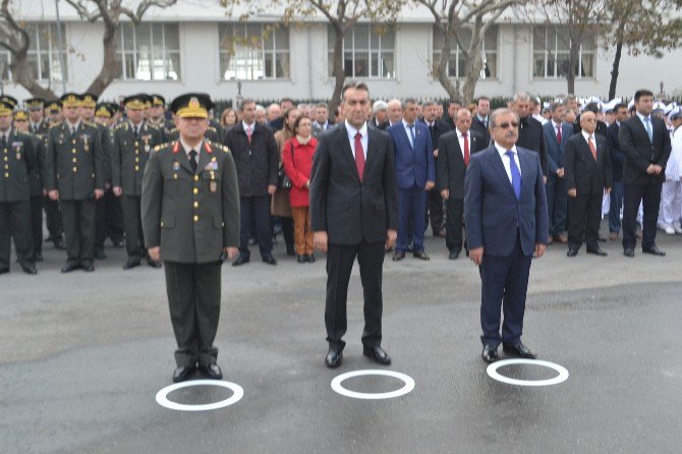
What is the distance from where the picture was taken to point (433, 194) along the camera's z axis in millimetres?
13312

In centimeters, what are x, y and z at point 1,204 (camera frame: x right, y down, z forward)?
(-431, -29, 1056)

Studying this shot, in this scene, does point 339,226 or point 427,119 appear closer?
point 339,226

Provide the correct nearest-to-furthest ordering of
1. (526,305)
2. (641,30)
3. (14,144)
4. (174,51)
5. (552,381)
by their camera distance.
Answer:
1. (552,381)
2. (526,305)
3. (14,144)
4. (641,30)
5. (174,51)

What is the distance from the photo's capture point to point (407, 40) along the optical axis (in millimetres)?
38594

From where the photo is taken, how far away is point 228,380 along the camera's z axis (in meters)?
6.23

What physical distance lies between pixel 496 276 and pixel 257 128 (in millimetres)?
5331

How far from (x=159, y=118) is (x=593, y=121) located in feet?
19.5

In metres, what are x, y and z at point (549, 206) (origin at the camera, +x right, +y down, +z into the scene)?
(3.13, -0.31, 12.50)

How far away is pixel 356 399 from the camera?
5.75 meters

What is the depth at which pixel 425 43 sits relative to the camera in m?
38.7

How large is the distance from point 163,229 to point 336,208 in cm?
131

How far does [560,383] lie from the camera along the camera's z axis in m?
6.01

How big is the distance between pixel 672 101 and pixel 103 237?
17.2 m

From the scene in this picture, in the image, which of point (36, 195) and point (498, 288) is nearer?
point (498, 288)

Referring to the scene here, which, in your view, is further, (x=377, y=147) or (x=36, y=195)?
(x=36, y=195)

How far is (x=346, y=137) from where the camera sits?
6402 mm

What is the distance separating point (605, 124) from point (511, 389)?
849 centimetres

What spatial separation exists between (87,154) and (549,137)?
6.61 metres

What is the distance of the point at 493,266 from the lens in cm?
659

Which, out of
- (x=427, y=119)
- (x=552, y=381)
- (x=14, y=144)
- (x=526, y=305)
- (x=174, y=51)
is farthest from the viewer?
(x=174, y=51)

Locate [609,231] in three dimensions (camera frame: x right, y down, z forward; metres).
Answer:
(4.20, 0.07, 13.02)

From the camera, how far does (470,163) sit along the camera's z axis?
6.59 m
